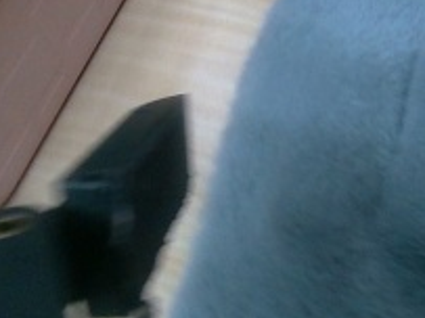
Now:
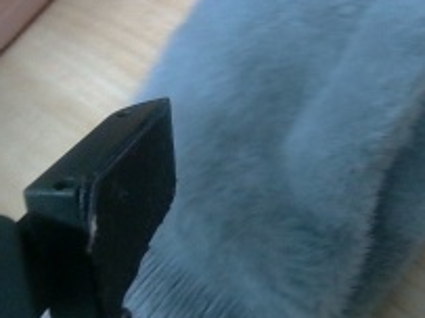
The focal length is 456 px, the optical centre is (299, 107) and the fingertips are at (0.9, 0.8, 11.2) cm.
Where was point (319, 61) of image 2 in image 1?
[385, 131]
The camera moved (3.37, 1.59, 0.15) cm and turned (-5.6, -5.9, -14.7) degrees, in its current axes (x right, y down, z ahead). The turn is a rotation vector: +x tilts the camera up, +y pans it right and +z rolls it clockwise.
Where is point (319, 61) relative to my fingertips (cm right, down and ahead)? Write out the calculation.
Match in image 1: (385, 131)
Lens distortion: small
Corrected for the turn = (385, 131) rotated by (5.6, 5.9, 14.7) degrees = (431, 114)
Parallax in x = 431 - 319 = 112 px
Pixels from centre = 431 - 299 = 132 px
Depth = (focal length × move right - pixels from centre × move ahead) / parallax = (456 × 3.37 - 132 × 0.15) / 112 = (1536.72 - 19.8) / 112 = 1516.92 / 112 = 13.5 cm
Right of the camera = (x - centre x) × depth / focal length = (319 - 299) × 13.5 / 456 = 0.6 cm
Down from the camera = (y - centre y) × depth / focal length = (61 - 107) × 13.5 / 456 = -1.4 cm
Offset = (right, down, depth) - fingertips = (0.6, -1.4, 13.5) - (0.9, 0.8, 11.2) = (-0.3, -2.2, 2.3) cm
Would the fingertips close on that exact spot? no
